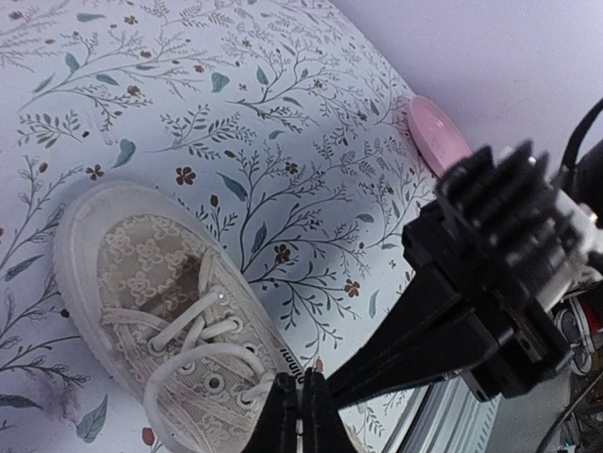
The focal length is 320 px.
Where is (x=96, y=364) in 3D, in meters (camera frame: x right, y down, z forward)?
(-0.114, 0.081, 0.145)

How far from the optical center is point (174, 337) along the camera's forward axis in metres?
0.13

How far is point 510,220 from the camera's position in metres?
0.05

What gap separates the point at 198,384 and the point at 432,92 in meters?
0.68

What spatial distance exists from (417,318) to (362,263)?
0.584ft

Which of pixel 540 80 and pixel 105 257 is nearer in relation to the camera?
pixel 105 257

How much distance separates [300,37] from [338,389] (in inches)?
18.14

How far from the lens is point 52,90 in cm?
18.7

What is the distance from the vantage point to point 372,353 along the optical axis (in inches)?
4.89

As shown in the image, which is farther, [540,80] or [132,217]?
[540,80]

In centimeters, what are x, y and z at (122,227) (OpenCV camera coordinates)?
(-8.5, 0.3, 14.0)

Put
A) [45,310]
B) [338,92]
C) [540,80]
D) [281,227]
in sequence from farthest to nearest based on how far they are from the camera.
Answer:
[540,80]
[338,92]
[281,227]
[45,310]

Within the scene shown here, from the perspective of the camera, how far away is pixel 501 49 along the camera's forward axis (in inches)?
18.97

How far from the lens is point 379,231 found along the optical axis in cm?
33.1

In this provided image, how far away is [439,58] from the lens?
0.56m

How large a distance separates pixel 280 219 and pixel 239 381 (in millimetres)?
154

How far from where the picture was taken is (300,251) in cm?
26.2
